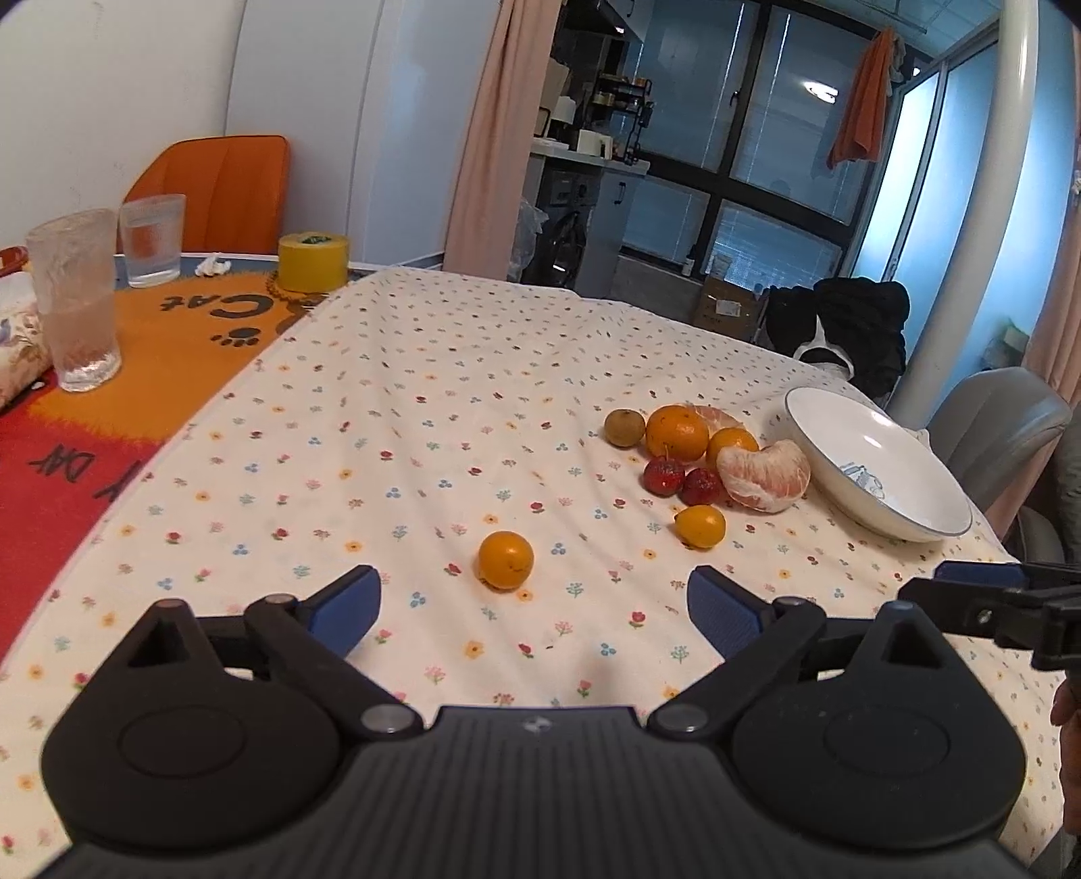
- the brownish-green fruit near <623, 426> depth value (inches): 13.0
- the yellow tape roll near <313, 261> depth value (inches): 17.7
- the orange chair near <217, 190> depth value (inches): 32.4
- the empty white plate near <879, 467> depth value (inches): 15.7
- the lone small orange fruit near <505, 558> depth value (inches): 8.4
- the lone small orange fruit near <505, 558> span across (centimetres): 2.6
